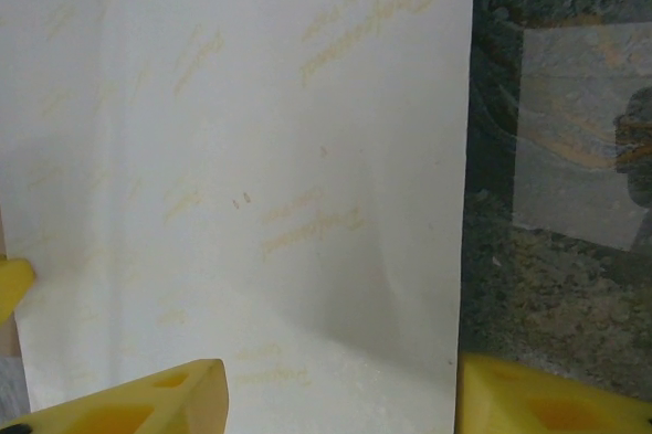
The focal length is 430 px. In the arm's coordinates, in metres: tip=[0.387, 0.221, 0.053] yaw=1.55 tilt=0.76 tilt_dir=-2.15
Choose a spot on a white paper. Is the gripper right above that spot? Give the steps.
White paper: at (229, 126)
Going straight down, the gripper lands at: (411, 333)
Error right in the picture: about -0.072 m
Error up in the picture: about 0.064 m
Picture right, in the arm's axes = (cos(yaw), sin(yaw)) = (cos(1.55), sin(1.55)) = (0.021, 1.000)
Picture up, in the arm's axes = (-sin(yaw), cos(yaw)) = (-1.000, 0.021)
Move = error right * picture right + error up * picture up = -0.072 * (0.021, 1.000) + 0.064 * (-1.000, 0.021) = (-0.066, -0.071) m
Goal = tip + move = (0.387, 0.221) + (-0.066, -0.071) = (0.321, 0.150) m
Distance to move = sqrt((-0.066)^2 + (-0.071)^2) = 0.097 m
Lined up (within 0.02 m)? 0.097 >= 0.02, so no
